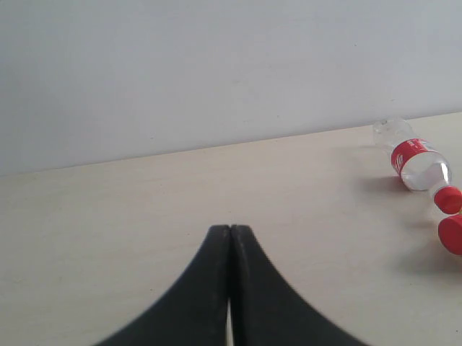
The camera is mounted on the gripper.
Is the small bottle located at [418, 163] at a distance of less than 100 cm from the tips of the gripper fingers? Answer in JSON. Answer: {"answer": true}
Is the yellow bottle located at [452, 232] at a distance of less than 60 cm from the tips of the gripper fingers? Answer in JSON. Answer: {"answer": true}
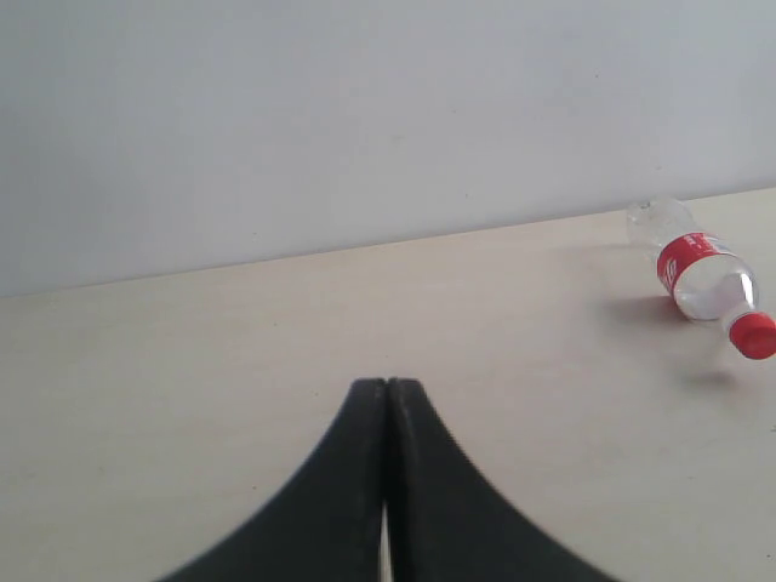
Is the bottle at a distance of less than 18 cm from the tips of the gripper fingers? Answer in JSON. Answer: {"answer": false}
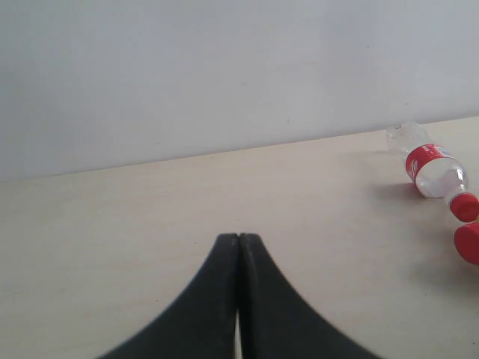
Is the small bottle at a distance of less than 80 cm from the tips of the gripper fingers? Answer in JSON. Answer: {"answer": true}
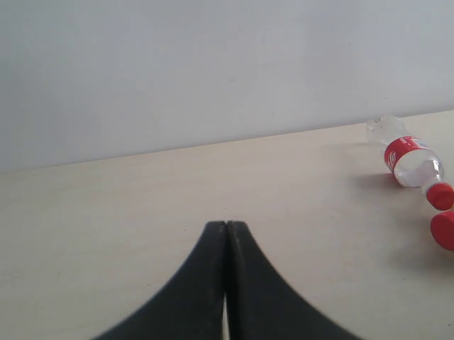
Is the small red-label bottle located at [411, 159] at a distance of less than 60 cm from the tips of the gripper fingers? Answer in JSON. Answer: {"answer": true}
